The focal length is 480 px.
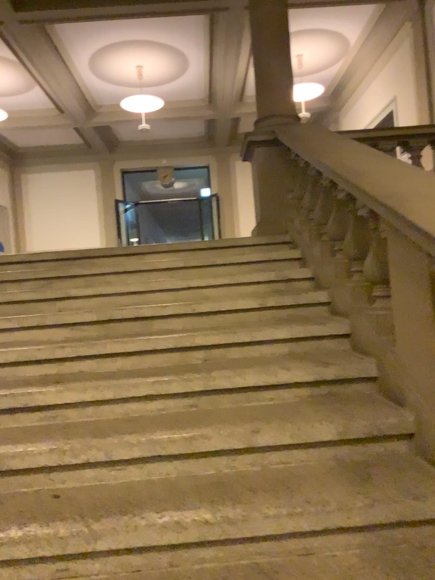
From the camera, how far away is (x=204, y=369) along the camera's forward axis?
2.24m

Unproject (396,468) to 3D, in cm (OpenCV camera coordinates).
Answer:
(61, 63, 164)

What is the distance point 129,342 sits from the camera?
2477 mm

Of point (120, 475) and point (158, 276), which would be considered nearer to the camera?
point (120, 475)

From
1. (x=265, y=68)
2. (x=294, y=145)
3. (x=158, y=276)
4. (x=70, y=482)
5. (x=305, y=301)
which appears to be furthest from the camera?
(x=265, y=68)

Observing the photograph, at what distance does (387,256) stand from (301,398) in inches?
28.0

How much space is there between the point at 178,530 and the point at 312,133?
274 cm

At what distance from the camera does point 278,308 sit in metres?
2.77

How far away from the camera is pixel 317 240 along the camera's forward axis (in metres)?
3.21

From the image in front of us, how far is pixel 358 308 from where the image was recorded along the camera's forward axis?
2432 mm

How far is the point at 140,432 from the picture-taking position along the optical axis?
182 centimetres

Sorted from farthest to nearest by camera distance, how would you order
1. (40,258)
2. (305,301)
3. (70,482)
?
(40,258), (305,301), (70,482)

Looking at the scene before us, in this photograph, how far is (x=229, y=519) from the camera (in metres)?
1.43

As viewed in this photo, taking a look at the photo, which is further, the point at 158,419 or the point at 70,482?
the point at 158,419

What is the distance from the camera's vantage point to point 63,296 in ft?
10.1

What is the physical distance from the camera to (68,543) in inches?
55.1

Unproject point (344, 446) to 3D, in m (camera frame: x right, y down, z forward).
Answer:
(0.47, 0.60, 1.78)

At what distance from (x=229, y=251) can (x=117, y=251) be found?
89 centimetres

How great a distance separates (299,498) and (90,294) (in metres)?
1.99

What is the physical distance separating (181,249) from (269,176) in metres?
1.07

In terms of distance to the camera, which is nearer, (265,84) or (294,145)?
(294,145)

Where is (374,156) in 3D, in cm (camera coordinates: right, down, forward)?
(83, -67, 254)

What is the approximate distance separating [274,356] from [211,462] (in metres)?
0.71
